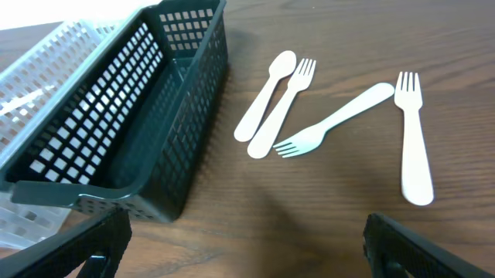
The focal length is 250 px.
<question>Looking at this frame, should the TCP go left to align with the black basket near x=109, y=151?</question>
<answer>yes</answer>
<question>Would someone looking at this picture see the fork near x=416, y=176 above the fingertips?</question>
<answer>yes</answer>
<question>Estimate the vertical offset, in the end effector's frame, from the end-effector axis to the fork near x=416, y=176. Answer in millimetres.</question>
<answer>51 mm down</answer>
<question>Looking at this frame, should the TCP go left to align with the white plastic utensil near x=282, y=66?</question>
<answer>no</answer>
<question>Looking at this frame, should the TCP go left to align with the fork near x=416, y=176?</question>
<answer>no</answer>
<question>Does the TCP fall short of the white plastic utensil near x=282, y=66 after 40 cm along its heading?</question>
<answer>no</answer>
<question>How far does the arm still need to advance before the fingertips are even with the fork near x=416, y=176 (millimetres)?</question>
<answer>approx. 114 mm</answer>
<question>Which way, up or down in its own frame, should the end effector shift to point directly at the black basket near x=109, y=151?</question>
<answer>down</answer>
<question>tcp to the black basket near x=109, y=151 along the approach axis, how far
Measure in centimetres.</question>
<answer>approx. 18.4 cm</answer>
